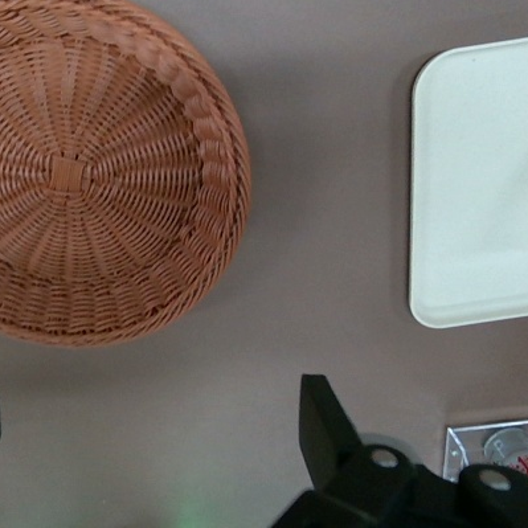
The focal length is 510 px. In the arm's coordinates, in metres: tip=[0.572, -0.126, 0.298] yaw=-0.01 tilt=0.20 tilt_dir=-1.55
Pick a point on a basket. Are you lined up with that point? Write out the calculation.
Basket: at (57, 158)
Where the gripper would land: (172, 157)
Gap right in the image ≈ -0.096 m
Gap up in the image ≈ 0.001 m
Image right, in the arm's axes = (cos(yaw), sin(yaw)) = (cos(-0.01), sin(-0.01)) = (1.000, -0.010)
Image up, in the arm's axes = (-sin(yaw), cos(yaw)) = (0.010, 1.000)
Move = gap right × image right + gap up × image up = -0.096 × (1.000, -0.010) + 0.001 × (0.010, 1.000) = (-0.096, 0.002) m
Target = tip + move = (0.572, -0.126) + (-0.096, 0.002) = (0.476, -0.124) m
Distance to move = √((-0.096)² + 0.002²) = 0.096 m
Lined up (within 0.02 m)? 0.096 ≥ 0.02, so no
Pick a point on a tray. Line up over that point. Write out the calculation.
Tray: at (492, 256)
Where the gripper would land: (172, 157)
Gap right in the image ≈ 0.301 m
Gap up in the image ≈ -0.103 m
Image right, in the arm's axes = (cos(yaw), sin(yaw)) = (cos(-0.01), sin(-0.01)) = (1.000, -0.010)
Image up, in the arm's axes = (-sin(yaw), cos(yaw)) = (0.010, 1.000)
Move = gap right × image right + gap up × image up = 0.301 × (1.000, -0.010) + (-0.103) × (0.010, 1.000) = (0.300, -0.106) m
Target = tip + move = (0.572, -0.126) + (0.300, -0.106) = (0.872, -0.232) m
Distance to move = √(0.300² + (-0.106)²) = 0.318 m
Lined up before the move (within 0.02 m)? 0.318 ≥ 0.02, so no
